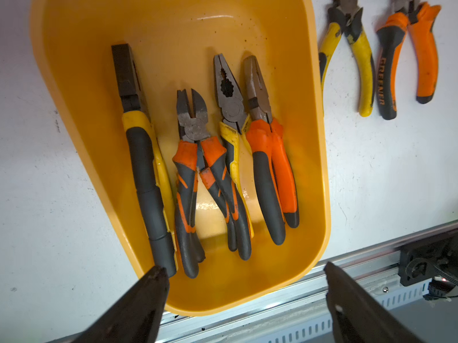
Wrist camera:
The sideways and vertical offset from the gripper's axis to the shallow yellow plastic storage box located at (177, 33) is 0.056 m left and 0.110 m up.
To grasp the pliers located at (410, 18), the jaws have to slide right.
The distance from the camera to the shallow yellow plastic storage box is 0.162 m.
